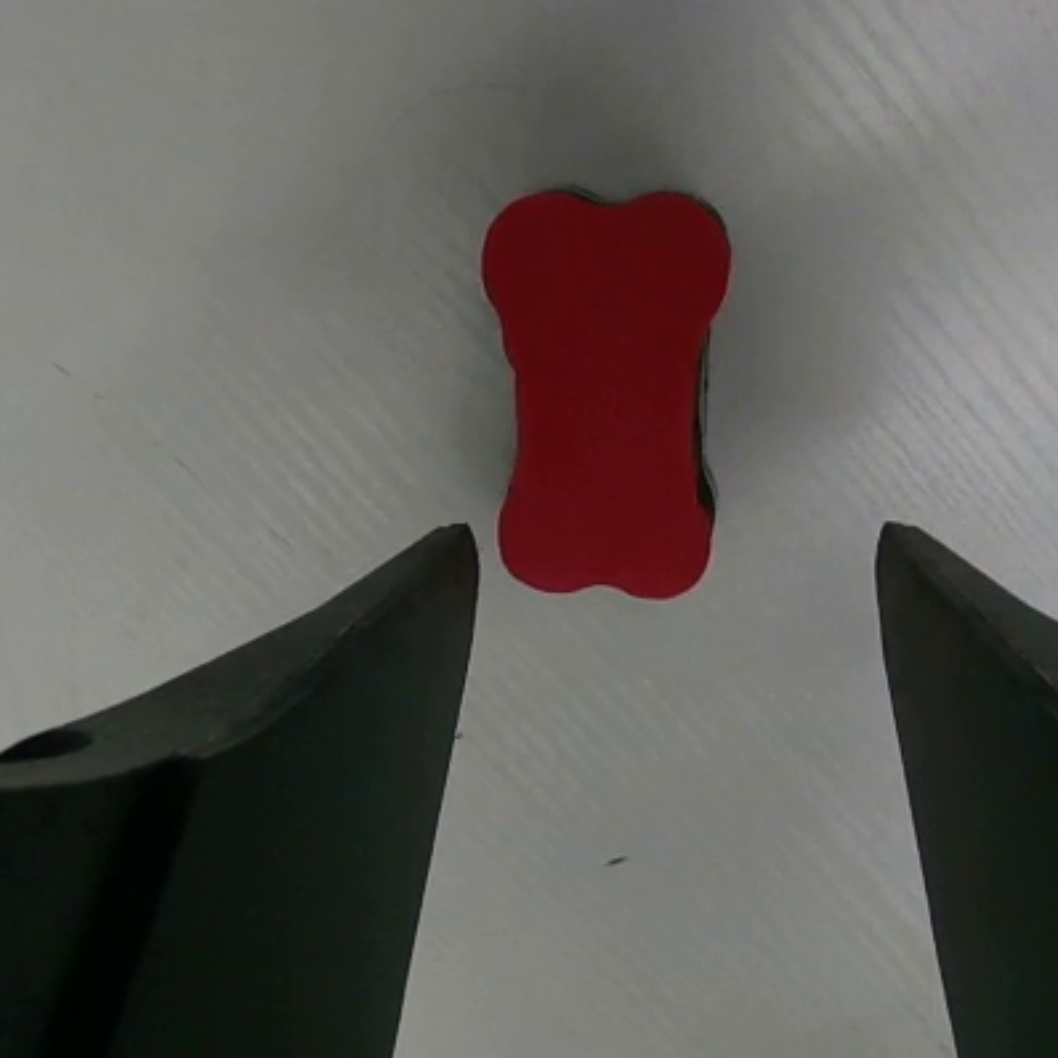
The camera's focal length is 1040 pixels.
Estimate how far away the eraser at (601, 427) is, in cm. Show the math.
Actual span ≈ 6.8 cm
Edge pixels: (598, 584), (607, 202)
Span in the image = √((607 − 598)² + (584 − 202)²) = 382 px
Distance from the camera = focal length × actual span ÷ span in the image = 1040 × 6.8 ÷ 382 = 18.5 cm
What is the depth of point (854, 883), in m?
0.236
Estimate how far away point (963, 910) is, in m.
0.108
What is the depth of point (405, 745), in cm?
11.6
